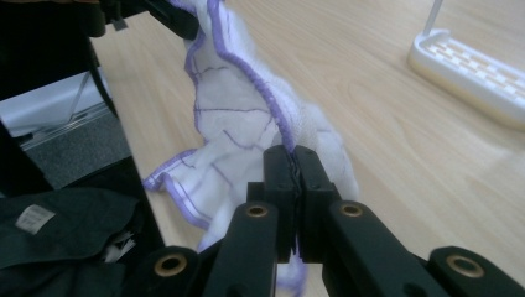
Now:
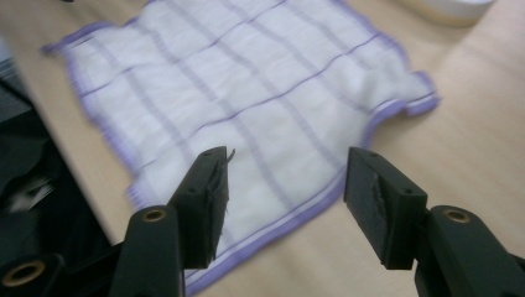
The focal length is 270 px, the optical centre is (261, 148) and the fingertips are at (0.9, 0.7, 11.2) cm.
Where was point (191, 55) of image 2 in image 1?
[260, 136]
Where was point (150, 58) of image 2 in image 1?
[228, 150]
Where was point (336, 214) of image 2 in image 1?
out of view
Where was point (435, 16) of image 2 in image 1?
[506, 120]
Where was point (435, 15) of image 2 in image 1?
[506, 119]
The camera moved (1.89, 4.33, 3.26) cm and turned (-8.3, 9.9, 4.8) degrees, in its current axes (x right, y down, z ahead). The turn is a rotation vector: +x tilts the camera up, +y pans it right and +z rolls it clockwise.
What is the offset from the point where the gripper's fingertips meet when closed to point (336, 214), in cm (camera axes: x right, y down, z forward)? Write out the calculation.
Match in image 1: out of view, so can't triangulate
Depth: about 17.3 cm
Right of the camera = (x - centre x) * depth / focal length = (336 - 261) * 17.3 / 270 = 4.8 cm
Down from the camera = (y - centre y) * depth / focal length = (214 - 148) * 17.3 / 270 = 4.2 cm
From the fingertips = (right, down, depth) - fingertips = (4.8, 4.2, 17.3) - (0.9, 0.7, 11.2) = (3.9, 3.5, 6.1) cm
Between the fingers? no
